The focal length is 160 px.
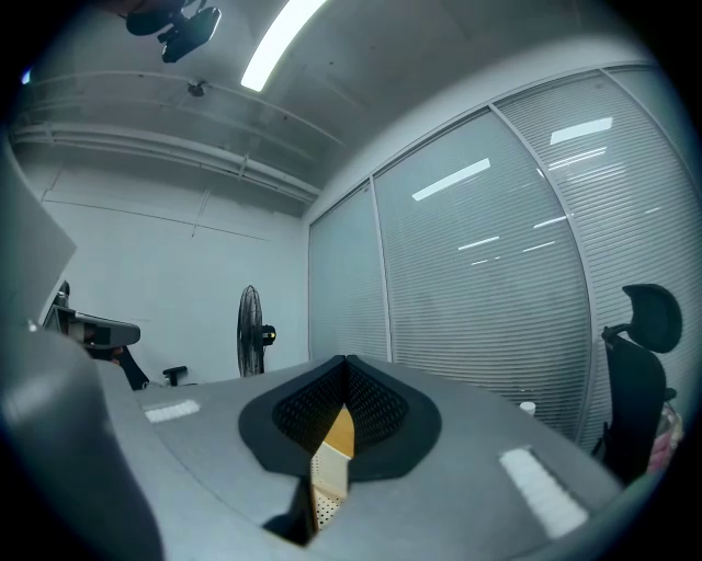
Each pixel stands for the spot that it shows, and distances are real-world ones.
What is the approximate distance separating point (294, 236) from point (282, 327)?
1178mm

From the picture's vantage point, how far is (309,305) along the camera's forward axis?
5.884 ft

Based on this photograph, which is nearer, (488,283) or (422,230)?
(488,283)

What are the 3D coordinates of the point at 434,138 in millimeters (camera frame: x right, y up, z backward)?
(596, 971, -883)

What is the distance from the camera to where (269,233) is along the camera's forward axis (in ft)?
6.305

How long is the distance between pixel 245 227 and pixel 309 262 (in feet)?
2.945

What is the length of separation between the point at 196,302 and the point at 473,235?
223.6cm

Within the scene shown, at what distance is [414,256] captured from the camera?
3.157 feet

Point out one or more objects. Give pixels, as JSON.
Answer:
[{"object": "container", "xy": [326, 487]}]

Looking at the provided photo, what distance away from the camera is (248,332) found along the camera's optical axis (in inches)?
42.20

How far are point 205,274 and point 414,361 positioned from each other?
6.481 feet

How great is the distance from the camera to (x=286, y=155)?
6.617 feet

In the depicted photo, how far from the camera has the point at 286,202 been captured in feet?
7.168

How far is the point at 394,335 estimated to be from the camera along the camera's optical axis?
99.7 cm

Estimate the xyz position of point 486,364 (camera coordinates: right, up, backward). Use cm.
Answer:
(64.1, -40.8, -59.3)

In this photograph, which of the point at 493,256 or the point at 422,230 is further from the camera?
the point at 422,230

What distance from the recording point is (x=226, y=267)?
1530 mm

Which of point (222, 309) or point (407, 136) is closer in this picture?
point (407, 136)
